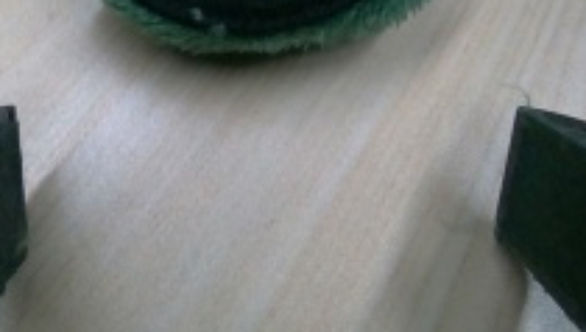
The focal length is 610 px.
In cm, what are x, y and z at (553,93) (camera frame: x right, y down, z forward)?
(4.9, -1.4, 12.1)

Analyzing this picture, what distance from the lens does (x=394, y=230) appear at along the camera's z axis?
0.357 feet

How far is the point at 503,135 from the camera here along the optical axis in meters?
0.117

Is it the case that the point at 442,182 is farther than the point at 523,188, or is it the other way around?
the point at 442,182

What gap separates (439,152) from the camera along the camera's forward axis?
115 millimetres

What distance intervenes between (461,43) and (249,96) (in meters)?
0.044

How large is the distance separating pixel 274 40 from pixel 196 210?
0.107ft

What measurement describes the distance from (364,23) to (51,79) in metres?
0.059

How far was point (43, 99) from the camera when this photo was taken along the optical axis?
4.25 inches

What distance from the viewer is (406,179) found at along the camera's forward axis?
112 mm

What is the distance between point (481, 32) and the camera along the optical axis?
0.407ft

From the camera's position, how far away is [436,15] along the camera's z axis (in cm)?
12.4

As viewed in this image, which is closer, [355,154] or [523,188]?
[523,188]

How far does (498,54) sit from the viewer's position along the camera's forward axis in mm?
123

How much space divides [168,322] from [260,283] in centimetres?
1.6

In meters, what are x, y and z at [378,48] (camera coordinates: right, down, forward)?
(0.016, -0.023, 0.120)

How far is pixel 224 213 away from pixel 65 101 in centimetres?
3.6

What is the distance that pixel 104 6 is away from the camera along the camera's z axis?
0.380ft

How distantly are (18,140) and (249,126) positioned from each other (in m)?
0.042

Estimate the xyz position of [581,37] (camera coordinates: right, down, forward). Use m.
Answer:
(0.057, -0.026, 0.126)
